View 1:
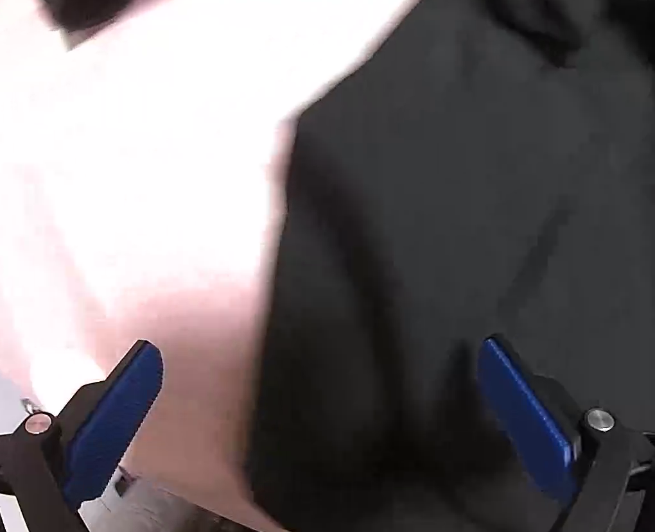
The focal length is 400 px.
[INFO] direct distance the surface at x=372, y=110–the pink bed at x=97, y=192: 14 cm.
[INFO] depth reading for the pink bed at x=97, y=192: 17 cm.
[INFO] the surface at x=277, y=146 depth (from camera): 18 cm.
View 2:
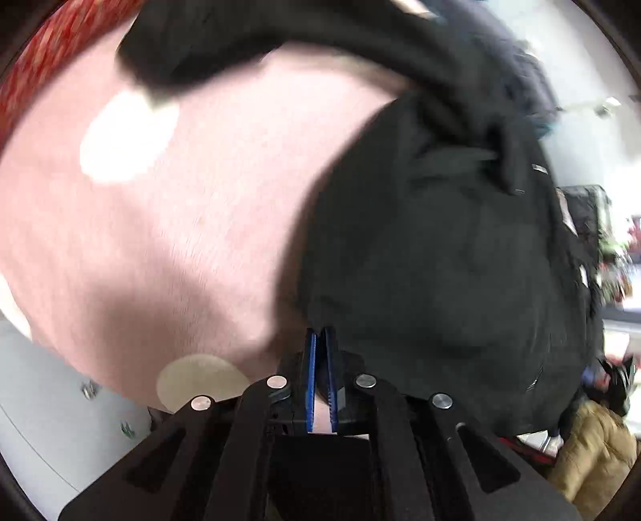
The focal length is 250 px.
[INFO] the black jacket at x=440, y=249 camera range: 17 cm.
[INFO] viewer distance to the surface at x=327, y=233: 15 cm.
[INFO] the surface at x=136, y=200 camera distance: 12 cm.
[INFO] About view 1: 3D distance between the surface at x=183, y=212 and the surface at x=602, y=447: 18 cm.
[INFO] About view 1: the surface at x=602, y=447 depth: 6 cm.
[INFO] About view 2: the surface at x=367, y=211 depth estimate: 15 cm.
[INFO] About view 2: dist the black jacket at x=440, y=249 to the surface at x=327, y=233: 9 cm.
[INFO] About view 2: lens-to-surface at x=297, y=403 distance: 7 cm.
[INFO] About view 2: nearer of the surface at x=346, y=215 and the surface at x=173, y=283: The surface at x=173, y=283.
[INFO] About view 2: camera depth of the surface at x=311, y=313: 14 cm.
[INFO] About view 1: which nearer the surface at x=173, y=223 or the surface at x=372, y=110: The surface at x=372, y=110.
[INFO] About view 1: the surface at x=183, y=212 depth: 17 cm.
